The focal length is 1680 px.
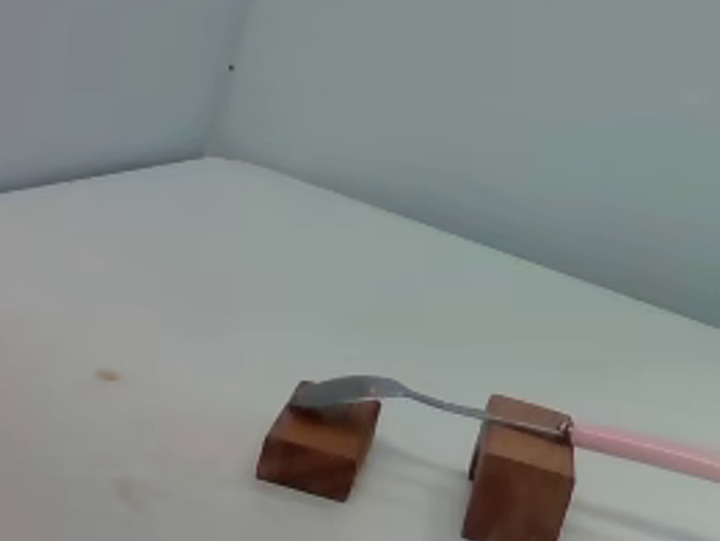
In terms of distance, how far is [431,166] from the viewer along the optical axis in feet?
3.121

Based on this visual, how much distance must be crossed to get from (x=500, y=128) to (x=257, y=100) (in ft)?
0.476

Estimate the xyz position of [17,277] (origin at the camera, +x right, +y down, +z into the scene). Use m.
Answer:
(-0.133, 0.002, 0.672)

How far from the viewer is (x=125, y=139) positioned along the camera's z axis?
0.882m

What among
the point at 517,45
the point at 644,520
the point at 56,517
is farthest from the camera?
the point at 517,45

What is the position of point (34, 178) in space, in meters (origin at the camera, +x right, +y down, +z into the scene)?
(-0.153, -0.044, 0.810)

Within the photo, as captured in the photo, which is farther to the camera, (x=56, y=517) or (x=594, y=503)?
(x=594, y=503)

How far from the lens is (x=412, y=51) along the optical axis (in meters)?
0.944

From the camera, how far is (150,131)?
90.5 centimetres

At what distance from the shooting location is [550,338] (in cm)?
78.2

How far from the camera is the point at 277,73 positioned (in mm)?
971

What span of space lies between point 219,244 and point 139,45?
0.130m

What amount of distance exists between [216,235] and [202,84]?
0.544 feet

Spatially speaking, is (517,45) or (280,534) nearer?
(280,534)

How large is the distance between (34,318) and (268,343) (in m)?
0.093

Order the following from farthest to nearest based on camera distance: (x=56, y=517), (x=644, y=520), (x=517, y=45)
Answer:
1. (x=517, y=45)
2. (x=644, y=520)
3. (x=56, y=517)

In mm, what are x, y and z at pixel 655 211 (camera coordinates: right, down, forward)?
(162, -33, 915)

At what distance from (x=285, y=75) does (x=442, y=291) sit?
214 millimetres

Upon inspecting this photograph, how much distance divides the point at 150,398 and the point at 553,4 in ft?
1.387

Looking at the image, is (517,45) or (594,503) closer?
(594,503)

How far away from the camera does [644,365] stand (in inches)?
30.75

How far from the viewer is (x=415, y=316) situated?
760 millimetres

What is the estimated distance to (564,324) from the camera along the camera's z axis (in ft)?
2.674
